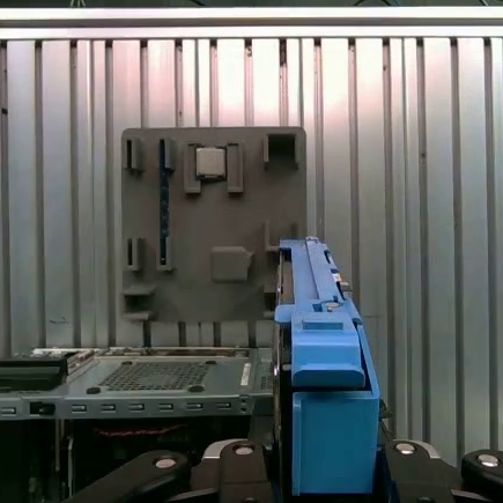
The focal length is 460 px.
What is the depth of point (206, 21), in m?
0.527
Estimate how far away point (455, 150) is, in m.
0.537
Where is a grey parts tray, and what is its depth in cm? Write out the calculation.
Location: (213, 197)
Edge pixels: (213, 129), (215, 321)
Apparent size = √((215 − 213)² + (321 − 129)²) = 192 px
Real size ≈ 21.7 cm
Distance from the camera = focal length × real size / apparent size = 460 × 21.7 / 192 = 52.0 cm
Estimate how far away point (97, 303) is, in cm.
52.2
